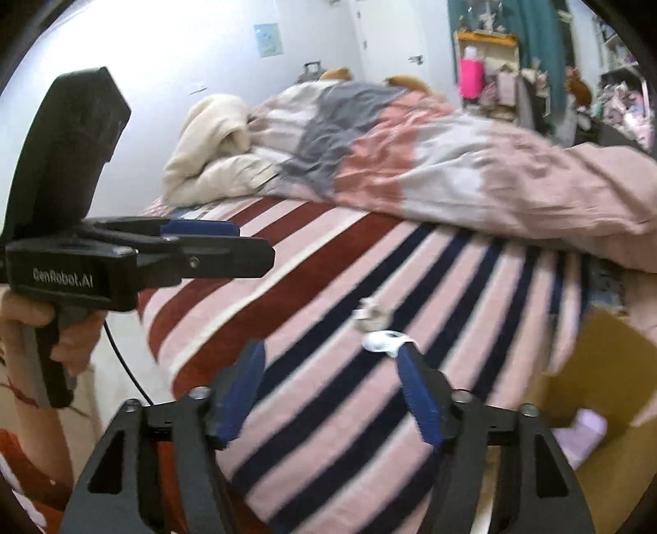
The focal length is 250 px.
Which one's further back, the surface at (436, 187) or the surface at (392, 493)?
The surface at (436, 187), by depth.
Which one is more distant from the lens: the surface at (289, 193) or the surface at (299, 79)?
I think the surface at (299, 79).
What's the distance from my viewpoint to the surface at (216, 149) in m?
Roughly 0.612 meters from the viewpoint.
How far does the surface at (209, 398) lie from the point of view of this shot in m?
I'd estimate 0.076 meters.
